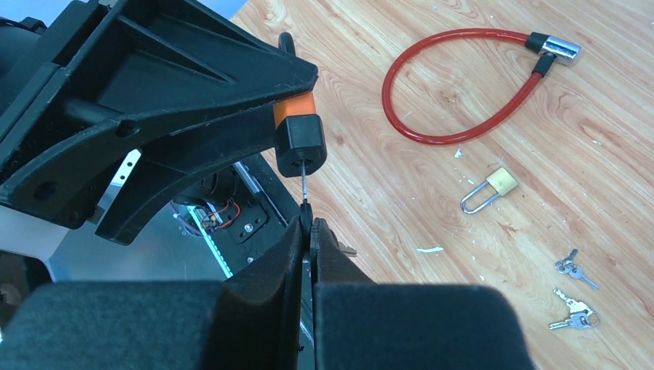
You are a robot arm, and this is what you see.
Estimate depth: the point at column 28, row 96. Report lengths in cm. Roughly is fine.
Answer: Close to 11 centimeters.
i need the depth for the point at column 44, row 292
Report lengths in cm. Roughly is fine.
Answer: It's about 3 centimeters away.
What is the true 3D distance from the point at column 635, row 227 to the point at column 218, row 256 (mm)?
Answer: Roughly 565 millimeters.
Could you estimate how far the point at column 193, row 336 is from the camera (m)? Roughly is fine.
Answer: Depth: 0.03 meters.
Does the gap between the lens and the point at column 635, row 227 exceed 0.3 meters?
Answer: Yes.
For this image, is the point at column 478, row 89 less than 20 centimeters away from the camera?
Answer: No.
